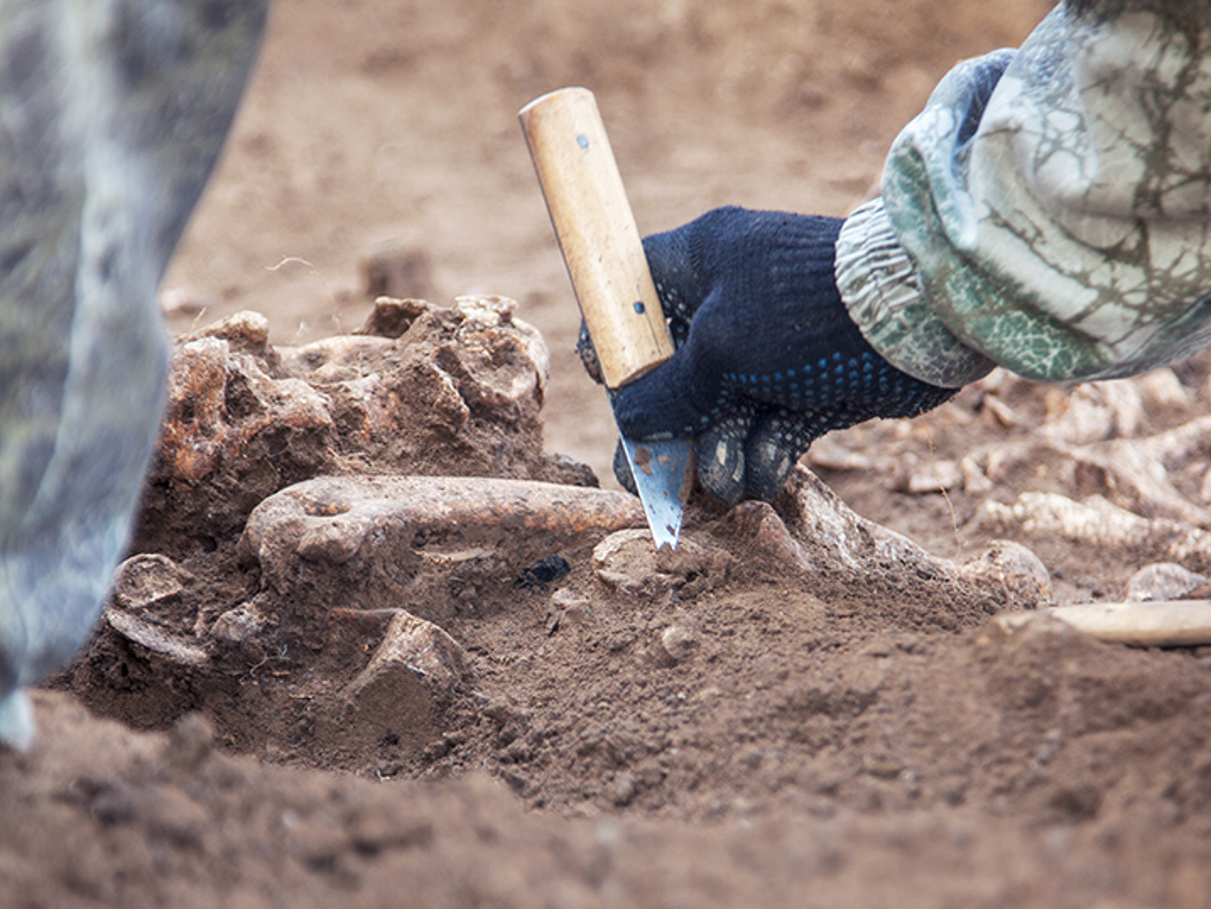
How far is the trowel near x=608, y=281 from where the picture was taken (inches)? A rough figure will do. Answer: 24
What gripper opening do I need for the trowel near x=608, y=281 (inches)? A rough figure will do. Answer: 1
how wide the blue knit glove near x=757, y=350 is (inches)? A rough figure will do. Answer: 4
